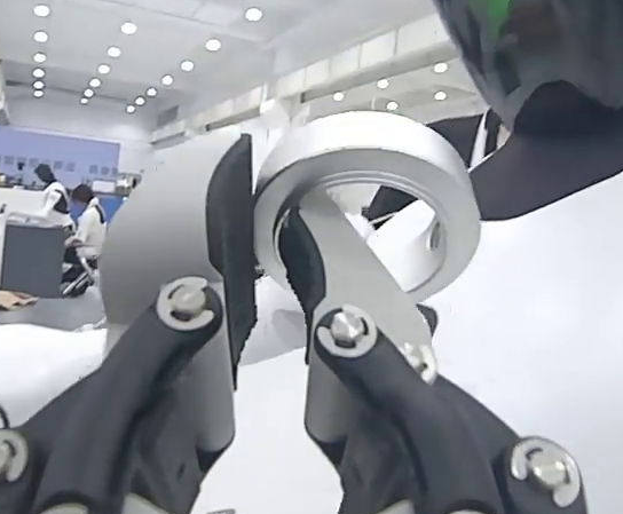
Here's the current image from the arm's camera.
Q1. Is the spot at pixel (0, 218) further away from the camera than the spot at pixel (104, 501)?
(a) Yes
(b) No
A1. (a)

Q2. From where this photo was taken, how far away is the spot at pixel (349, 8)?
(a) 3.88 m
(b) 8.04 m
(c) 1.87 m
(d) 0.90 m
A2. (b)

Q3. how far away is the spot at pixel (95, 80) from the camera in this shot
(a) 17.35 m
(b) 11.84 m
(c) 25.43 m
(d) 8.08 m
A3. (d)

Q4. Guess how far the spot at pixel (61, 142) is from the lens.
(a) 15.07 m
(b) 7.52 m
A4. (b)

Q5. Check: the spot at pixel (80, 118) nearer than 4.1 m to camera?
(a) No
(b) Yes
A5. (a)

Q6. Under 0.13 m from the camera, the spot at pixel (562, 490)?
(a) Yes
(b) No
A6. (a)

